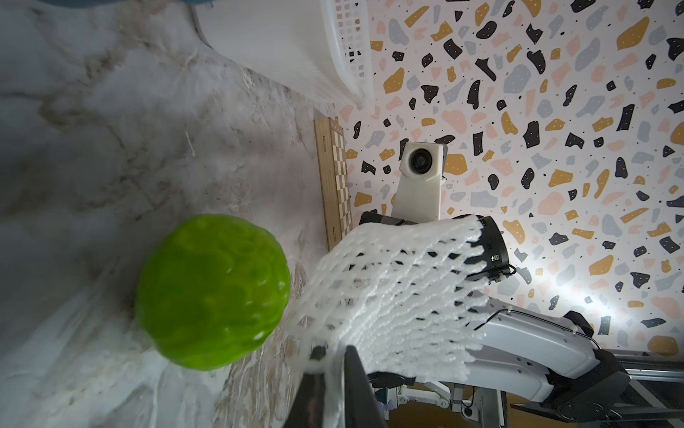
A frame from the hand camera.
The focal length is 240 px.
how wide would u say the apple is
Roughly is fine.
Approx. 6 centimetres.
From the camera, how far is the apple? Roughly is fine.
Approx. 10 centimetres.
